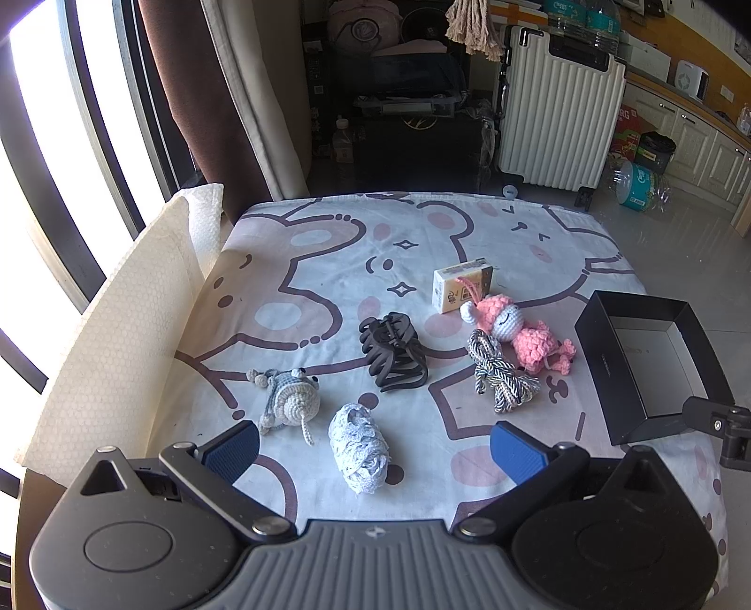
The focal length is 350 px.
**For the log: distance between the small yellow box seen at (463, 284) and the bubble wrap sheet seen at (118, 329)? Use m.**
About 0.400 m.

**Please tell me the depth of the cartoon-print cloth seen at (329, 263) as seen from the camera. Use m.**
About 0.507 m.

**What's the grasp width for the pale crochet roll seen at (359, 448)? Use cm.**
About 4.8 cm.

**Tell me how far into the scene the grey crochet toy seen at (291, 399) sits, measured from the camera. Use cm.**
About 32.0 cm.

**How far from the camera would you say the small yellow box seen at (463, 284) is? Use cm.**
About 41.0 cm.

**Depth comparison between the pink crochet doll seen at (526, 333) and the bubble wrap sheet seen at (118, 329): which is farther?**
The pink crochet doll.

